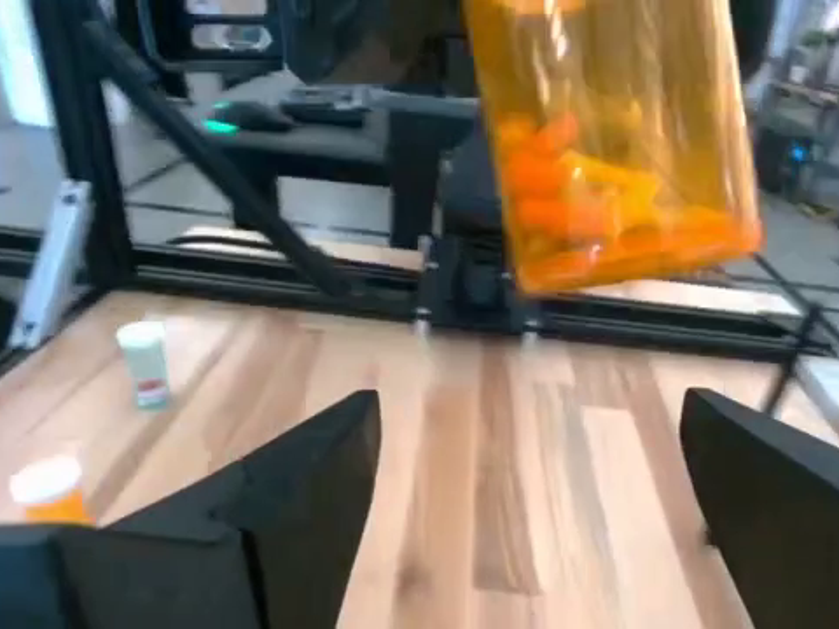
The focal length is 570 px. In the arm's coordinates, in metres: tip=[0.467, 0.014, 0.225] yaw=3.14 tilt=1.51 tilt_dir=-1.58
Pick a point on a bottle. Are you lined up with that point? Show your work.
Bottle: at (607, 72)
Where the gripper would land, going straight down: below the picture
Gap right in the picture ≈ 0.004 m
Gap up in the picture ≈ 0.013 m
Picture right, in the arm's axes = (cos(yaw), sin(yaw)) = (cos(3.14), sin(3.14)) = (-1.000, 0.002)
Picture up, in the arm's axes = (-sin(yaw), cos(yaw)) = (-0.002, -1.000)
Move = gap right × picture right + gap up × picture up = 0.004 × (-1.000, 0.002) + 0.013 × (-0.002, -1.000) = (-0.004, -0.013) m
Goal = tip + move = (0.467, 0.014) + (-0.004, -0.013) = (0.463, 0.001) m
Length of the move = √((-0.004)² + (-0.013)²) = 0.014 m
Lined up (within 0.02 m)? 0.014 < 0.02, so yes
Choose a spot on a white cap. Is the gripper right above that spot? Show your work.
White cap: at (48, 479)
Where the gripper would land, going straight down: below the picture
Gap right in the picture ≈ -0.210 m
Gap up in the picture ≈ 0.128 m
Picture right, in the arm's axes = (cos(yaw), sin(yaw)) = (cos(3.14), sin(3.14)) = (-1.000, 0.002)
Picture up, in the arm's axes = (-sin(yaw), cos(yaw)) = (-0.002, -1.000)
Move = gap right × picture right + gap up × picture up = -0.210 × (-1.000, 0.002) + 0.128 × (-0.002, -1.000) = (0.210, -0.128) m
Goal = tip + move = (0.467, 0.014) + (0.210, -0.128) = (0.677, -0.114) m
Length of the move = √(0.210² + (-0.128)²) = 0.246 m
Lined up (within 0.02 m)? 0.246 ≥ 0.02, so no
